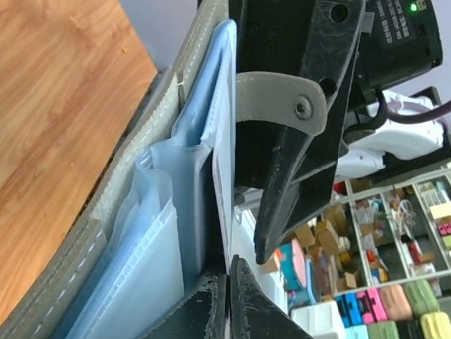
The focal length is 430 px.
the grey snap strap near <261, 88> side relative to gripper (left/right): right
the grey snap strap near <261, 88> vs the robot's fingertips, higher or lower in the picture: higher
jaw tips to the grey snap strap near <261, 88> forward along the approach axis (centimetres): 7.0
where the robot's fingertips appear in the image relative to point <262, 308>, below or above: above
